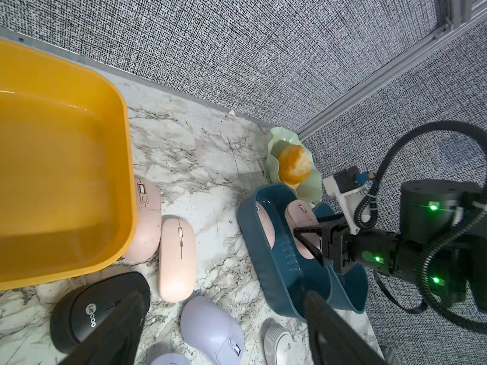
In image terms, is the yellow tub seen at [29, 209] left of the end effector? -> yes
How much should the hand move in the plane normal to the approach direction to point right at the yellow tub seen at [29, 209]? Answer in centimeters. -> left 20.9 cm, then down 3.5 cm
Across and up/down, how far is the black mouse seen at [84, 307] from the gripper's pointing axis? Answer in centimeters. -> left 13.4 cm, then down 10.3 cm
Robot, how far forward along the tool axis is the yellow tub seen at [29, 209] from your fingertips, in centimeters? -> 12.7 cm
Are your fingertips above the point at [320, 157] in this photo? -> no
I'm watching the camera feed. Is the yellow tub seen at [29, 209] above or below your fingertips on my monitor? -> above
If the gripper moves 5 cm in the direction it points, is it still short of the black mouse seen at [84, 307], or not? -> yes
